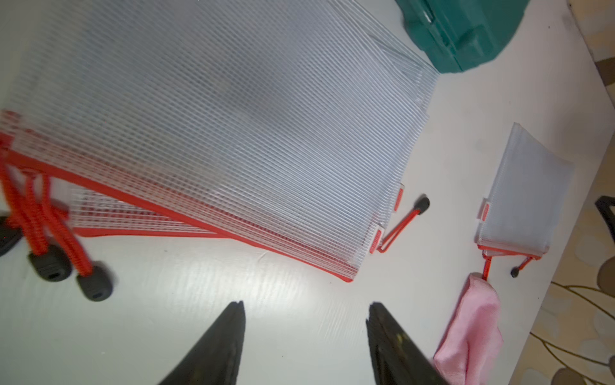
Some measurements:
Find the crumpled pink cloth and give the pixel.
(473, 334)

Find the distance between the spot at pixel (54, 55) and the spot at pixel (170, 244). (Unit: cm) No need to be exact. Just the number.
11

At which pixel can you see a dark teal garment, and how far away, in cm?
not visible

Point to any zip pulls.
(94, 288)

